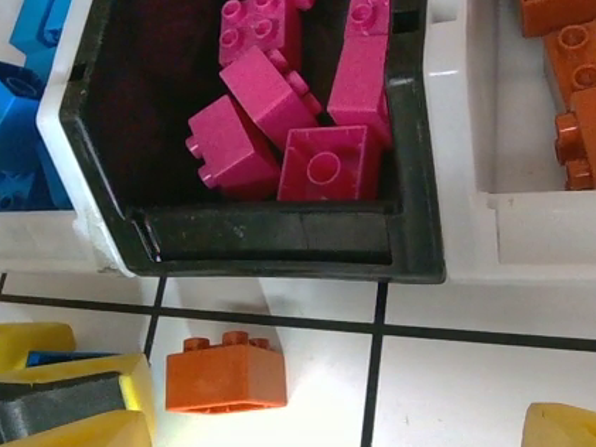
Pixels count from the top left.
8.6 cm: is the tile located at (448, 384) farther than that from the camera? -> Yes.
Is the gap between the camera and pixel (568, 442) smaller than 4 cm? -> No.
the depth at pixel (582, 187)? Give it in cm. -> 16.4
